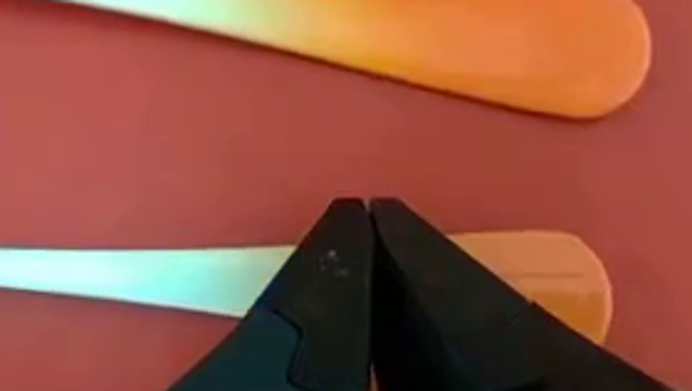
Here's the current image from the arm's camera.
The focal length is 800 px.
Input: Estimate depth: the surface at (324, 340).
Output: approximately 6.9 centimetres
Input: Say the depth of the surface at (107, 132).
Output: approximately 11.2 centimetres
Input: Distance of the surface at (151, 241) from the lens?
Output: approximately 11.1 centimetres
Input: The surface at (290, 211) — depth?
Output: approximately 11.3 centimetres
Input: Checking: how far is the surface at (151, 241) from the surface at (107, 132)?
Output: approximately 1.7 centimetres
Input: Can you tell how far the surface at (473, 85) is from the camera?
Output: approximately 11.4 centimetres
